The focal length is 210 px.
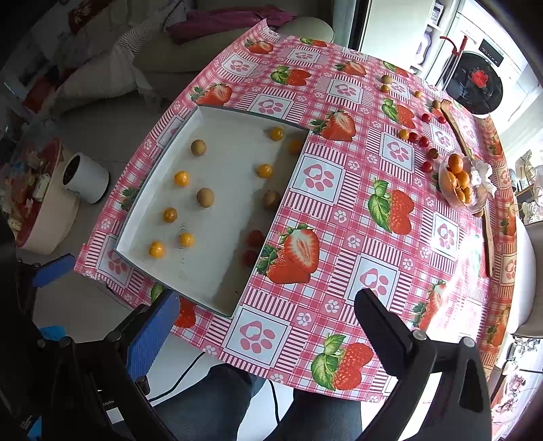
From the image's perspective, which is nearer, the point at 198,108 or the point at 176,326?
the point at 176,326

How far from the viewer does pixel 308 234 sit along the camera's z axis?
281 mm

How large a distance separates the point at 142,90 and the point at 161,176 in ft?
3.830

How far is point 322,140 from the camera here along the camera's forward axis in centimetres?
31.5

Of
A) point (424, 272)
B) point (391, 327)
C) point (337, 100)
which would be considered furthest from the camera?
point (337, 100)

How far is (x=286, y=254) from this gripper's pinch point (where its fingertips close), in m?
0.149

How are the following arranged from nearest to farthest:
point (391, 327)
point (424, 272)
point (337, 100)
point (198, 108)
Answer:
1. point (391, 327)
2. point (424, 272)
3. point (198, 108)
4. point (337, 100)

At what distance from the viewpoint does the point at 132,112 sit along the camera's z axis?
1.139 m

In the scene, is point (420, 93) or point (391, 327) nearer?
point (391, 327)

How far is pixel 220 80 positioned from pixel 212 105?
12.1 centimetres

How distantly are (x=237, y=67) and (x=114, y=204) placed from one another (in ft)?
1.311

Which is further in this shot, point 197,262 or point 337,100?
point 337,100

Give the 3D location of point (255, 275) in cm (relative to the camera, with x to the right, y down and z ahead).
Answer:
(-1.4, 5.8, 27.2)

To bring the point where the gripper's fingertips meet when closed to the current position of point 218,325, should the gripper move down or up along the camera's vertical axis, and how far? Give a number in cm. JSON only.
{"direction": "down", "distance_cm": 9.0}

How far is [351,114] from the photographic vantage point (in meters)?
0.329

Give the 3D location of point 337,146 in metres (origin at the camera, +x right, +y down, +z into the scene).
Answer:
(0.117, -0.141, 0.312)

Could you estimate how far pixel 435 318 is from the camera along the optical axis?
0.231m

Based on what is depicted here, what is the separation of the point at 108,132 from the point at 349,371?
1.844m

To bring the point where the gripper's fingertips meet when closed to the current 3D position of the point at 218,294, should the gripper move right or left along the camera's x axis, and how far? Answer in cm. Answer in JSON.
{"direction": "left", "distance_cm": 6.5}

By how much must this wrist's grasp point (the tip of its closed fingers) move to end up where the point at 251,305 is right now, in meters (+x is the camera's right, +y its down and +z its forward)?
(-0.020, 0.060, 0.134)

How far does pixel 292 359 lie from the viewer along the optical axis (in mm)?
239

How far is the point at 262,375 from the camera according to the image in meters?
0.229

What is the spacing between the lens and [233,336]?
0.252m

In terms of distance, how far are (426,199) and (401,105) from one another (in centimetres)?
24.0

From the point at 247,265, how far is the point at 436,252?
0.303m

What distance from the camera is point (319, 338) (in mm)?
245

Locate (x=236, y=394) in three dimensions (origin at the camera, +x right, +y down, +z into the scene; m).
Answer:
(-0.063, 0.343, 0.340)
